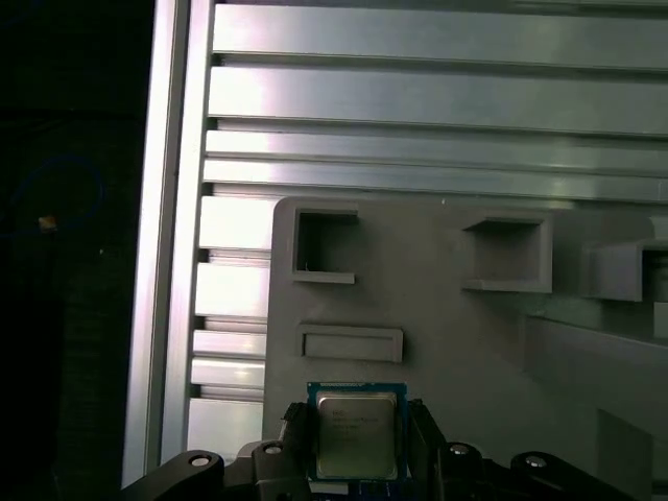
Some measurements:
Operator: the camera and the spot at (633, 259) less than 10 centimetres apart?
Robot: no
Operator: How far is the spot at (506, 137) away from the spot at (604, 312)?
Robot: 11.6 centimetres
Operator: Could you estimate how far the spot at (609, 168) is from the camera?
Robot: 24.3 centimetres
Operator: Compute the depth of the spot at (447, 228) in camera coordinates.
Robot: 23.6 centimetres
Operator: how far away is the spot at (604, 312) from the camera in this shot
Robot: 23.2 centimetres
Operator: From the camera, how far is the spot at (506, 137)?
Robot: 24.6 centimetres
